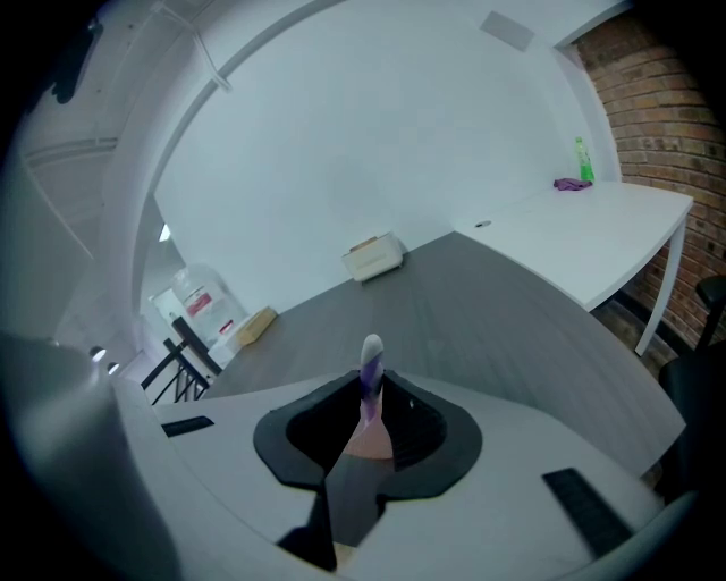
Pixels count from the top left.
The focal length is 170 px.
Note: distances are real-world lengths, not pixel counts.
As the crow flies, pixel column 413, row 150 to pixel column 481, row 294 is 53.4cm.
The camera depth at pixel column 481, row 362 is 17.5cm.
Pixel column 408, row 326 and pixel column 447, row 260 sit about 24.3cm from each other.
